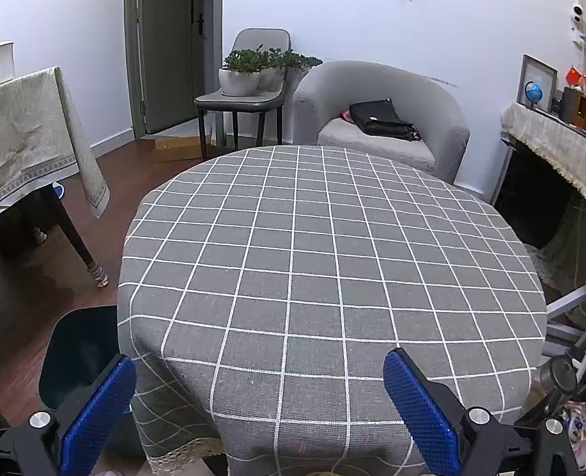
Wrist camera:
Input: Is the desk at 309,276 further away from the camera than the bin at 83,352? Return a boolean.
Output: False
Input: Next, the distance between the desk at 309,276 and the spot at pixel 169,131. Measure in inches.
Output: About 101.7 inches, straight-line.
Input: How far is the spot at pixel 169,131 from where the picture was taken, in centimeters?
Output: Around 240.6 centimeters.
